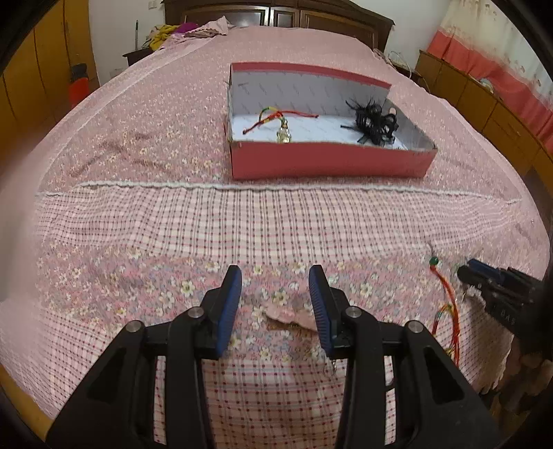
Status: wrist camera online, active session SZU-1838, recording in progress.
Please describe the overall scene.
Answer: A surface covered with a light cloth bearing a small repeating pattern fills most of the view, with black gripper fingers in the foreground. An open red box with a white interior stands towards the back and holds a few small items, including a black one. More small items lie on the cloth, and another black mechanical part is visible at the right edge.
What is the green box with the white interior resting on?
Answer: The box is red; it rests on a patterned cloth.
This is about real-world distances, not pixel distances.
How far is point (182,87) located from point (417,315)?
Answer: Estimated: 21.7 inches.
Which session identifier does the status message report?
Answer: SZU-1838
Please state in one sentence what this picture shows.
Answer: The picture shows black gripper fingers above a patterned, cloth-covered surface with an open red and white box and several small items on it.
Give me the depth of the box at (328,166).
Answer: Close to 8.3 inches.
